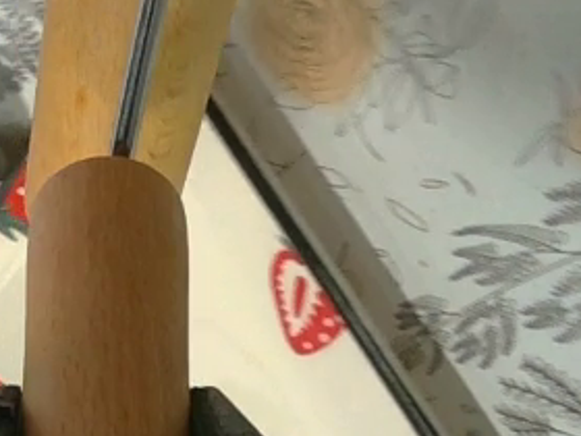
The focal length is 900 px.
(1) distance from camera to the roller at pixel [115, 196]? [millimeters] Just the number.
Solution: 134
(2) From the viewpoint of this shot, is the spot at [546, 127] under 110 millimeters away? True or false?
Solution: false
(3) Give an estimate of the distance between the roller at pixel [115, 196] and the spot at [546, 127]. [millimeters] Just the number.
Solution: 113
